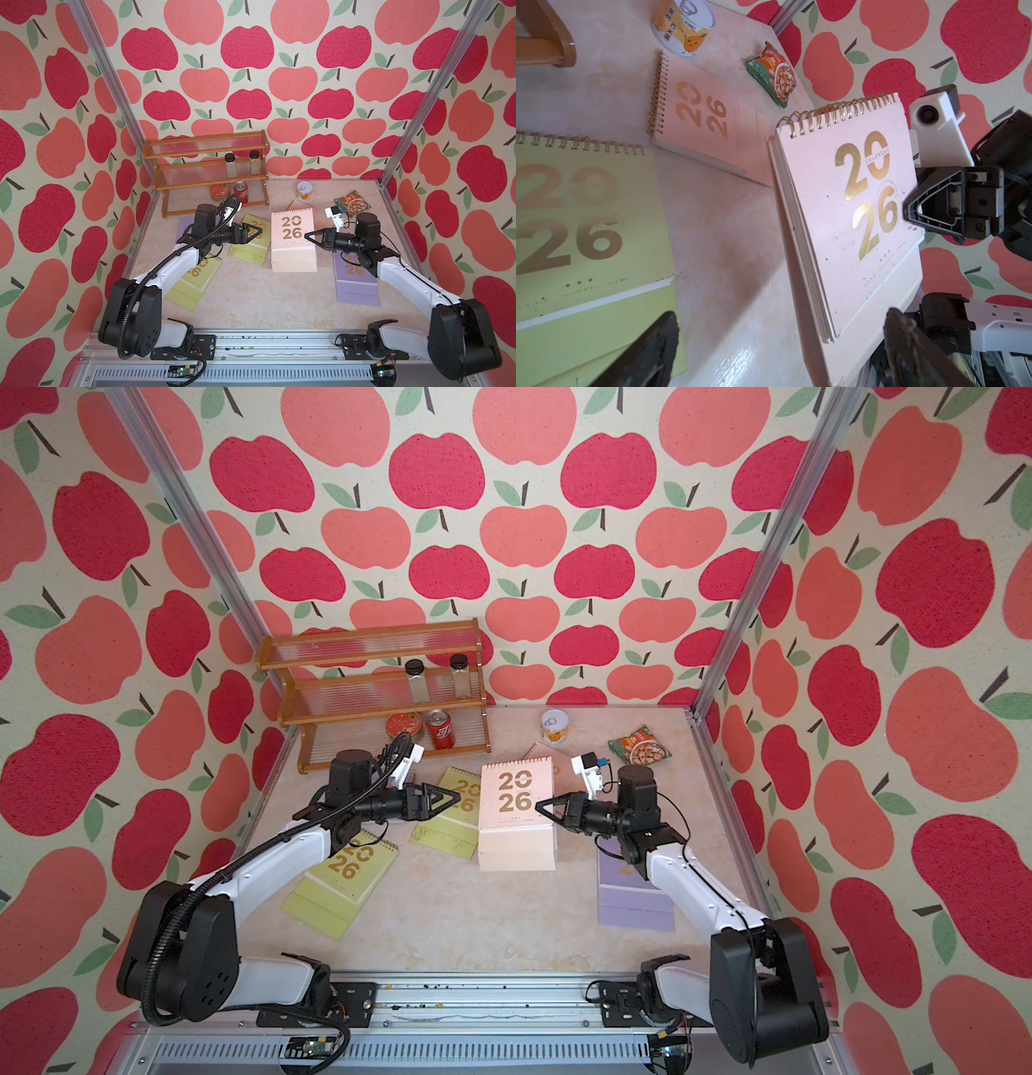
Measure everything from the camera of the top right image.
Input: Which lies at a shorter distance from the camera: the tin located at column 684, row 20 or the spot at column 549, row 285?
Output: the spot at column 549, row 285
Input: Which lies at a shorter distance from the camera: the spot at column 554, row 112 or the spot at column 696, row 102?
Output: the spot at column 554, row 112
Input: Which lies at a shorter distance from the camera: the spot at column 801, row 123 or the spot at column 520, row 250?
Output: the spot at column 801, row 123
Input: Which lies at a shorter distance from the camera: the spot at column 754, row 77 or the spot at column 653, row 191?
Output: the spot at column 653, row 191
